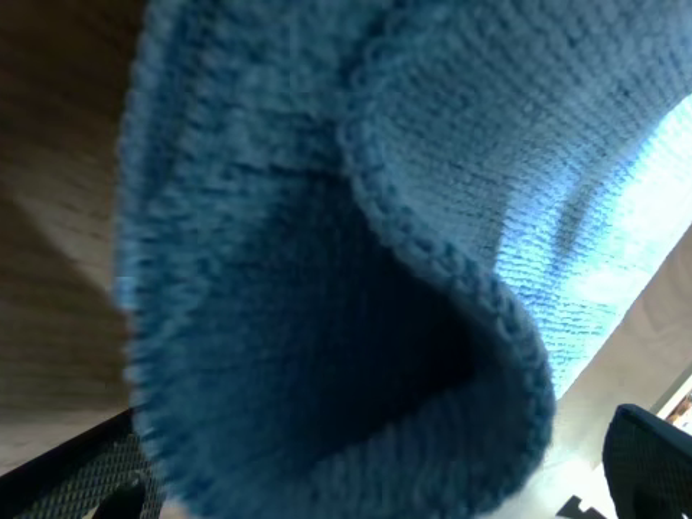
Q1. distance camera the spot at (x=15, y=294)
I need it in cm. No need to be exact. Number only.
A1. 7

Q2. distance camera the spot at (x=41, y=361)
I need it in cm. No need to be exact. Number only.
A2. 8

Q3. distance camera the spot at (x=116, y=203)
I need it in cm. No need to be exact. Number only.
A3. 7

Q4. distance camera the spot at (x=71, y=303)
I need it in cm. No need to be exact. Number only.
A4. 8

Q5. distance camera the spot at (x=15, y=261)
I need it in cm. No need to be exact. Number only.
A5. 7

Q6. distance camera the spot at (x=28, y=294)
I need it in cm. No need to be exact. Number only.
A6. 7

